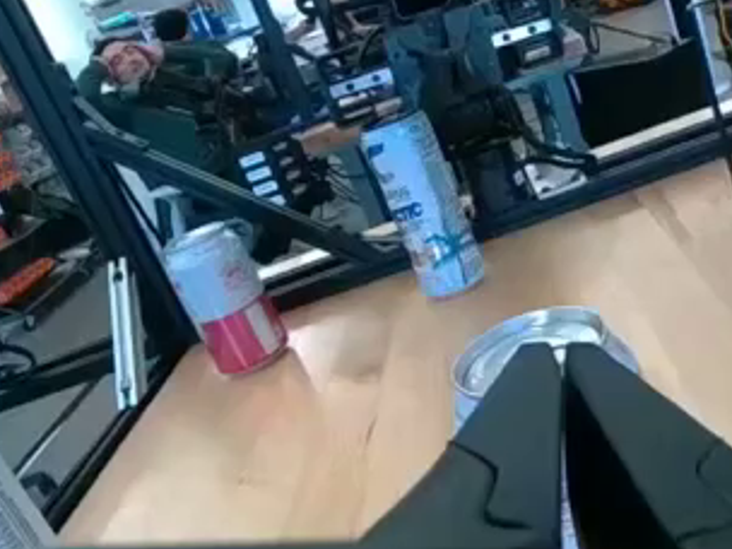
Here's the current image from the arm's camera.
Taking depth into account, pixel (263, 367) and pixel (282, 461) are 18.3 centimeters apart.
The camera is separated from pixel (20, 85) by 77.3 centimeters.
Pixel (246, 499) lies at roughly 49.5 centimeters from the camera.
Measured from the camera, the closer of pixel (201, 179) and pixel (263, 367) is pixel (263, 367).
distance from pixel (201, 179) to pixel (246, 499) is roughly 40.5 centimeters
Pixel (290, 468) sits 50.8 centimeters from the camera.
